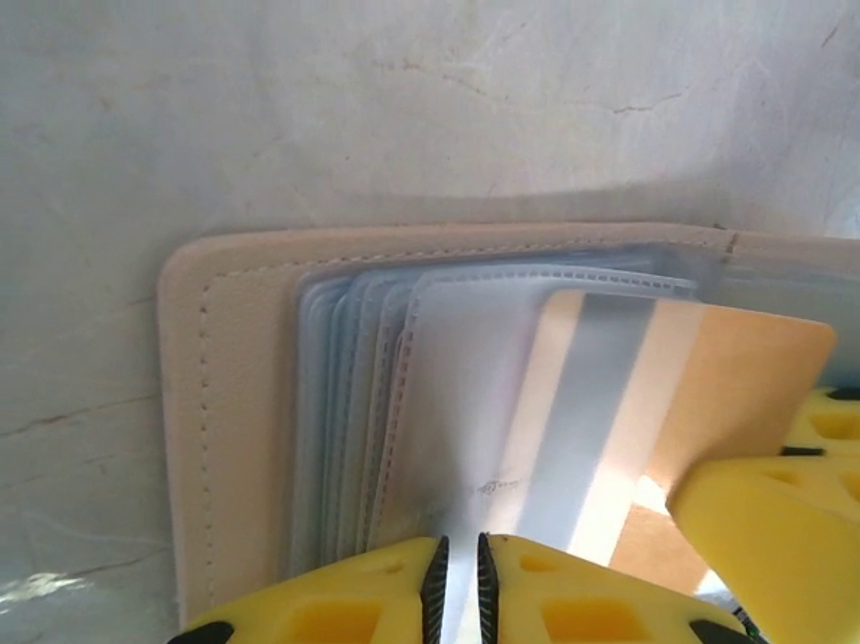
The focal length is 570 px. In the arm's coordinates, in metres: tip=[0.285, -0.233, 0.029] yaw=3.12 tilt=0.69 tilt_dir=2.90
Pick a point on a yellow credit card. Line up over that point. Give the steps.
Yellow credit card: at (723, 376)
Going straight down, the gripper lands at: (446, 549)
Gap right in the image ≈ 0.051 m
Gap up in the image ≈ 0.021 m
Image right, in the arm's axes = (cos(yaw), sin(yaw)) = (cos(3.12), sin(3.12)) = (-1.000, 0.022)
Image up, in the arm's axes = (-sin(yaw), cos(yaw)) = (-0.022, -1.000)
Move = gap right × image right + gap up × image up = 0.051 × (-1.000, 0.022) + 0.021 × (-0.022, -1.000) = (-0.051, -0.020) m
Goal = tip + move = (0.285, -0.233) + (-0.051, -0.020) = (0.234, -0.253) m
Distance to move = √((-0.051)² + (-0.020)²) = 0.055 m
Already lined up (within 0.02 m)? 0.055 ≥ 0.02, so no
